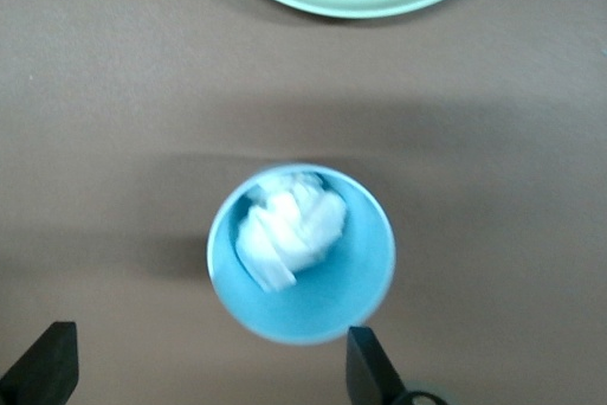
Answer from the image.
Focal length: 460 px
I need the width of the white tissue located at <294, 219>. Around 5.6 centimetres across.
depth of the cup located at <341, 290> Around 22.0 centimetres.
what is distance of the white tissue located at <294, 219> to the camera Maybe 22.6 centimetres.
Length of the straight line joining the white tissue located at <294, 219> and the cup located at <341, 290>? About 4.1 centimetres.
